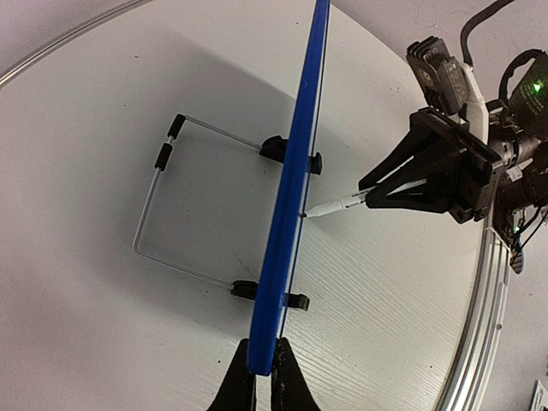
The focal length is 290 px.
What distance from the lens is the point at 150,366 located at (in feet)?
0.694

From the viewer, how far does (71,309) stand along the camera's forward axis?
8.06 inches

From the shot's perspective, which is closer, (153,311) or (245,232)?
(153,311)

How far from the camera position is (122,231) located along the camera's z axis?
248 mm

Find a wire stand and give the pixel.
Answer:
(151, 197)

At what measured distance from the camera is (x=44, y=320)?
0.627 ft

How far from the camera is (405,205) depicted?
0.737ft

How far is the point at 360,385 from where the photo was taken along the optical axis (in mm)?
265

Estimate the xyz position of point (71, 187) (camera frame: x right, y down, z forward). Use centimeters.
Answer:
(-19.2, -1.2, 24.3)

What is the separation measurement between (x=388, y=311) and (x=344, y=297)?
0.218ft

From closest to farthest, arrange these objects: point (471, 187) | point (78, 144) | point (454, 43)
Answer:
point (471, 187), point (78, 144), point (454, 43)

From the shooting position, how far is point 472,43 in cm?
46.6

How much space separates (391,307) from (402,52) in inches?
22.68

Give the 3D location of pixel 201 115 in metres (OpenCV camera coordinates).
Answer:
(-0.076, -0.099, 0.324)

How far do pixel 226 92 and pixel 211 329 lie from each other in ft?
0.896

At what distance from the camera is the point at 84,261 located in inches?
8.84

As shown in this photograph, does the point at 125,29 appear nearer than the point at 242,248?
No

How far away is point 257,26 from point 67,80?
307 mm
